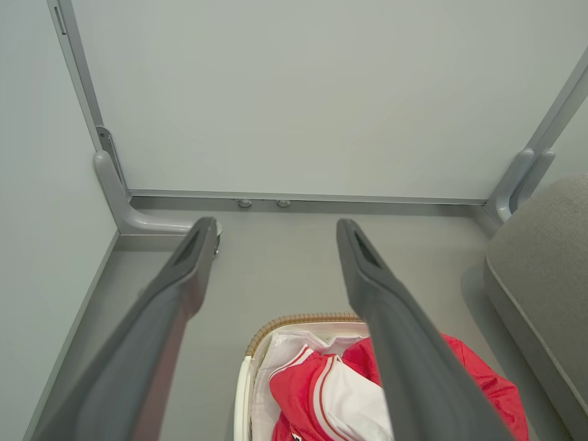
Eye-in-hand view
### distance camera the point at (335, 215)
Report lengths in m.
0.823 m

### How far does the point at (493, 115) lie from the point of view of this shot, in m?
0.660 m

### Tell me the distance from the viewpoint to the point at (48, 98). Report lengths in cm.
34.1 cm

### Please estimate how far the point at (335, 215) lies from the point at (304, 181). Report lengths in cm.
15.8 cm

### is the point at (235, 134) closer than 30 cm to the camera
No

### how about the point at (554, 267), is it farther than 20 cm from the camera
Yes

